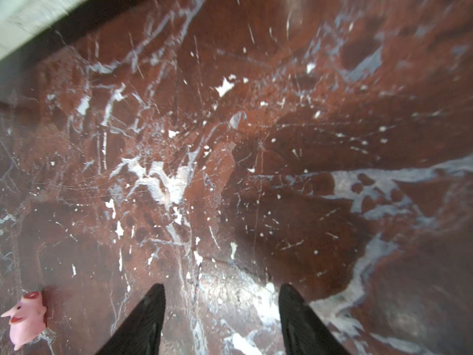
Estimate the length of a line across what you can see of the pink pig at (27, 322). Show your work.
Physical span ≈ 4.2 cm
Opposite edges: (19, 301), (34, 338)
Apparent span = sqrt((34 - 19)^2 + (338 - 301)^2) = 40 px
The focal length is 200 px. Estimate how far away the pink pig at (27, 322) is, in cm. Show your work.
Depth = focal length * physical span / apparent span = 200 * 4.2 / 40 = 21.0 cm
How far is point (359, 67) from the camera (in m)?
0.100
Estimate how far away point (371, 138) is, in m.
0.098
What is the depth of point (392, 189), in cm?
9.4
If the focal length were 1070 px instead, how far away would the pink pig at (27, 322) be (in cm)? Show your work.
Depth = focal length * physical span / apparent span = 1070 * 4.2 / 40 = 112.3 cm
